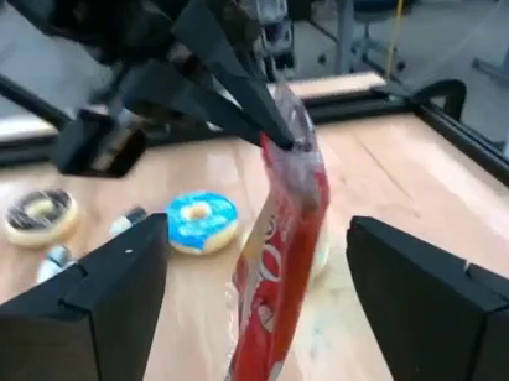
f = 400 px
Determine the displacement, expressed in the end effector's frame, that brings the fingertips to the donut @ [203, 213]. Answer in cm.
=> 2.7 cm left, 14.9 cm down, 29.0 cm forward
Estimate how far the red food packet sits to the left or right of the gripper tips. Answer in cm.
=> 1.1 cm right
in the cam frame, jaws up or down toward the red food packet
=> down
